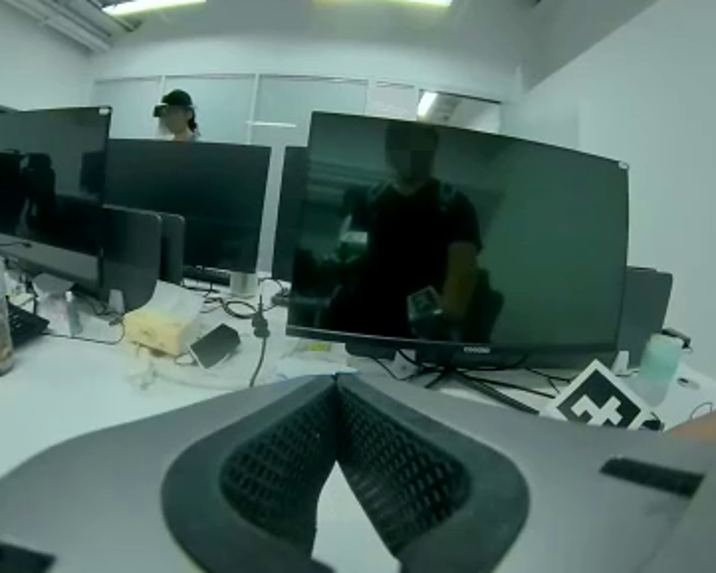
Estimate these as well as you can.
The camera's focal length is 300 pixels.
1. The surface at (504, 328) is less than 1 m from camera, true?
yep
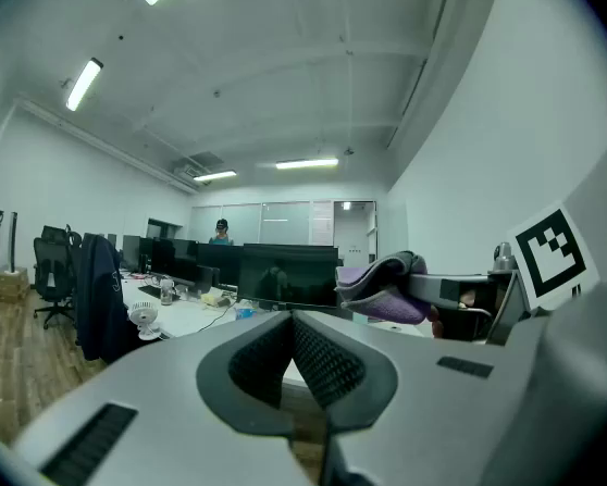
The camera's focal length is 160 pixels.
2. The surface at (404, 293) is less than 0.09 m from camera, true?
nope
